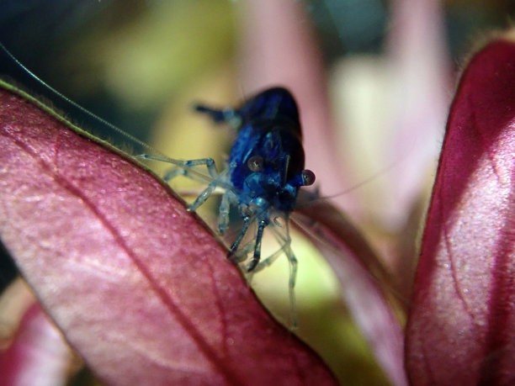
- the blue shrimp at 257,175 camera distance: 4.3 cm
